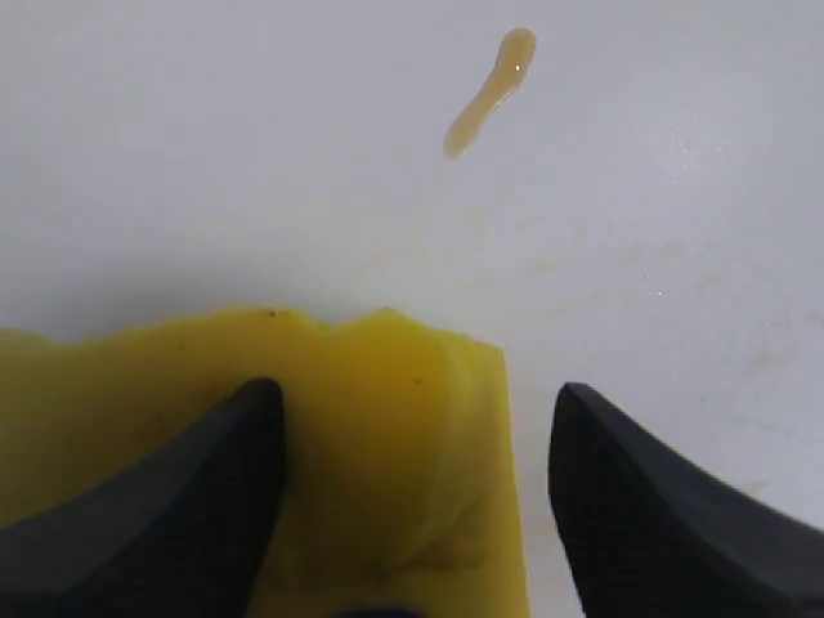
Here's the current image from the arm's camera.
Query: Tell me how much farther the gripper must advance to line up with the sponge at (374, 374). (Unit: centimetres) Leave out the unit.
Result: 0.6
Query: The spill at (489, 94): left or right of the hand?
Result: right
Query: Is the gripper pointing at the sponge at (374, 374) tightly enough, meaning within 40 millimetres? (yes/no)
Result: yes
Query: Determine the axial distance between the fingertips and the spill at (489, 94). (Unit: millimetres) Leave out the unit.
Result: 96
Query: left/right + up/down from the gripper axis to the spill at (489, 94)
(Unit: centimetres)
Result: right by 2.3 and up by 6.0
